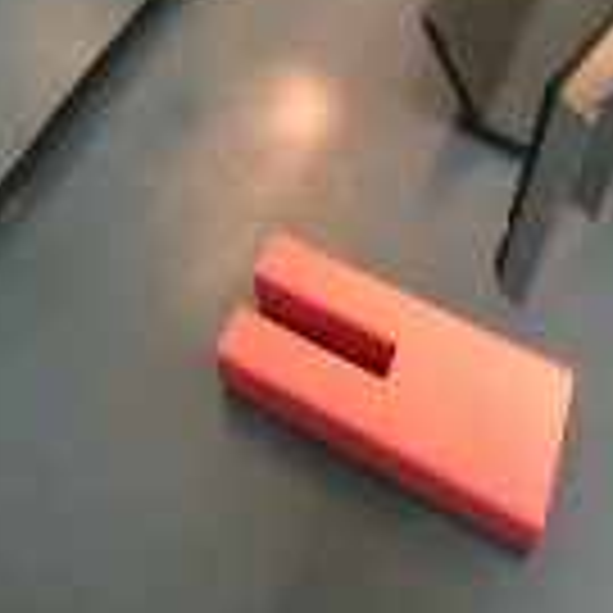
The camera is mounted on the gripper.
When the surface at x=65, y=560 and the surface at x=528, y=52 are compared by camera distance, the farther is the surface at x=528, y=52.
Of the two, the surface at x=606, y=533 and the surface at x=156, y=56, the farther is the surface at x=156, y=56.
Seen from the camera, the surface at x=220, y=401 lies at a depth of 228 millimetres.
Looking through the camera, the surface at x=229, y=61 is about 296 millimetres away.
The camera depth at the surface at x=392, y=6 is 307 millimetres.
Measured point to point, the surface at x=65, y=560 and the surface at x=392, y=6 are 212 millimetres apart.
